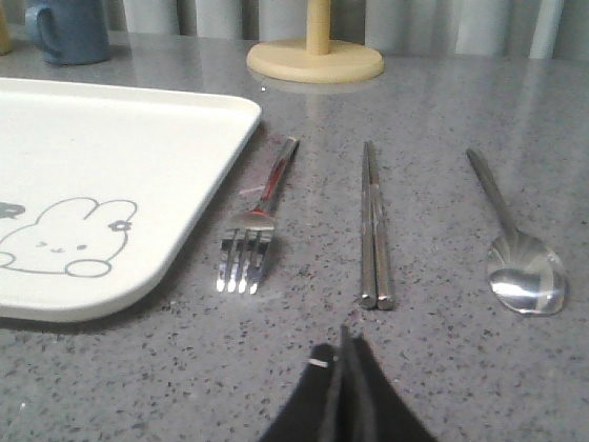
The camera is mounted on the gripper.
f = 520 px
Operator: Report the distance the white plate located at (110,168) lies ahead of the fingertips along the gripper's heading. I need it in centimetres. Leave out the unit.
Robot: 22.3
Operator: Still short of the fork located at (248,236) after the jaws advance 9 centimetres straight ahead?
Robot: Yes.
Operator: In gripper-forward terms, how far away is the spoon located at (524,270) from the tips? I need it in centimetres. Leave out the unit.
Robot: 13.4
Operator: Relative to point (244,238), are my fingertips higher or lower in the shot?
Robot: Lower.
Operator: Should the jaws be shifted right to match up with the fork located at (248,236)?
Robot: No.
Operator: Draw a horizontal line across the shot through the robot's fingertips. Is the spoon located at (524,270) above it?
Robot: Yes.
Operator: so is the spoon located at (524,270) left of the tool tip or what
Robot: No.
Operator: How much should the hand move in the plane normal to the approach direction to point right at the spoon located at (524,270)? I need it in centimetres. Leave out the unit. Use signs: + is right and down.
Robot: [8.9, 3.2]
